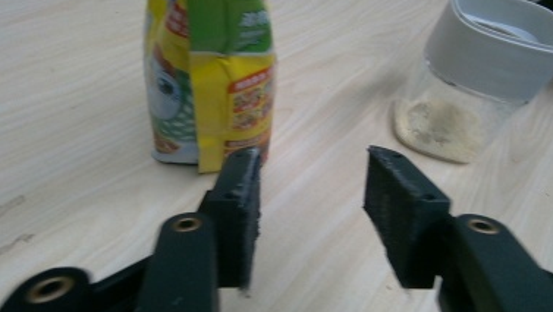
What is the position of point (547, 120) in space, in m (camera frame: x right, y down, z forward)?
(0.272, -0.035, 0.307)

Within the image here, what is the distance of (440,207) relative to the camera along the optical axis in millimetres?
70

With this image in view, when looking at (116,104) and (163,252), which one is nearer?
(163,252)

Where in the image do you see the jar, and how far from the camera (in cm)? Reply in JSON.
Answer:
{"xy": [481, 79], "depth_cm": 19.0}

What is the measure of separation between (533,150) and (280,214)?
242 millimetres

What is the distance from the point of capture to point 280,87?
0.937 feet

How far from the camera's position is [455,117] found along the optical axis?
22.0 centimetres

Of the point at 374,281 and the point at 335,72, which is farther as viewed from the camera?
the point at 335,72

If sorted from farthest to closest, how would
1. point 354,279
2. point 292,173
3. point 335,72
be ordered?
point 335,72 > point 292,173 > point 354,279

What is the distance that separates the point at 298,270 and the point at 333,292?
0.073 feet

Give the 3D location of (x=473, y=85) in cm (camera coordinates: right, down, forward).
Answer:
(12.4, -4.4, 19.5)

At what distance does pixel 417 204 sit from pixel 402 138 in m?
0.197

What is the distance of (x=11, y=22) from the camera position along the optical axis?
299mm

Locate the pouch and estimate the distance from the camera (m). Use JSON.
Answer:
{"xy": [210, 72], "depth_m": 0.133}

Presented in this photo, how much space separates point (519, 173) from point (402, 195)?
243mm

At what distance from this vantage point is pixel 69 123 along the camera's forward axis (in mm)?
229

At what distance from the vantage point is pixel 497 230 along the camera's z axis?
0.211 ft

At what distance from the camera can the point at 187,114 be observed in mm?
158

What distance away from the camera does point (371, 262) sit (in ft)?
0.616
